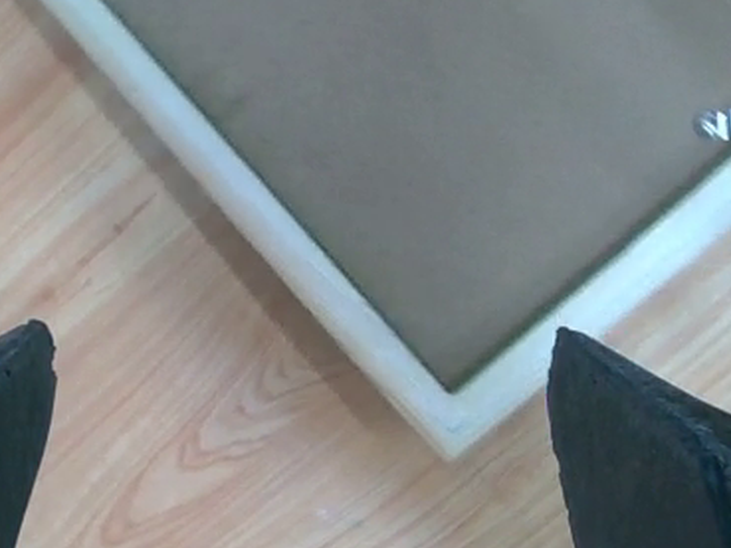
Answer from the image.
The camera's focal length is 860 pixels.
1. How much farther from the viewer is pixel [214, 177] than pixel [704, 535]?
20.3 centimetres
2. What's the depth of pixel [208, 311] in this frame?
31.8 centimetres
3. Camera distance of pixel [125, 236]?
31.4 centimetres
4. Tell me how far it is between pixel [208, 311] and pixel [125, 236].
4.2 centimetres
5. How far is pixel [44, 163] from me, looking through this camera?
31.1 centimetres
